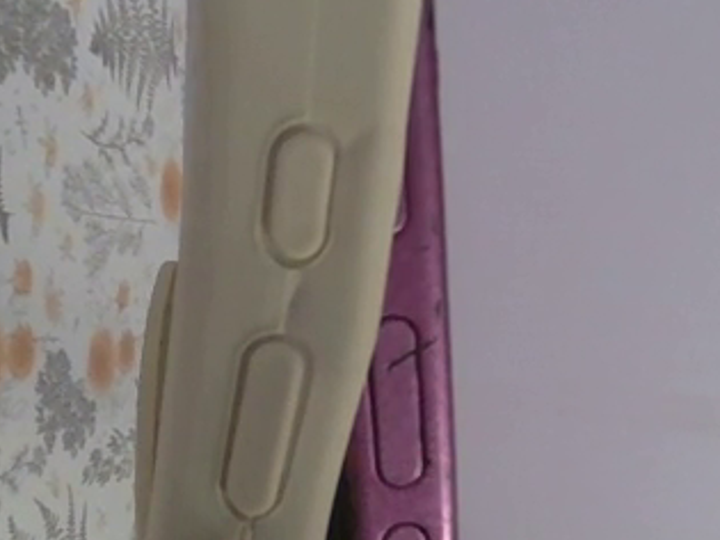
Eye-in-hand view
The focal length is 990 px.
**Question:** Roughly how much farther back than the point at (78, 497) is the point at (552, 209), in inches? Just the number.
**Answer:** 8.1

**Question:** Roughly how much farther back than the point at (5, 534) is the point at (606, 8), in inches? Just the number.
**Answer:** 11.6

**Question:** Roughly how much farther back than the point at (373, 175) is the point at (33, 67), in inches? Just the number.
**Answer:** 18.2

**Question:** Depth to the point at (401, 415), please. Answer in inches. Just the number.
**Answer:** 3.0

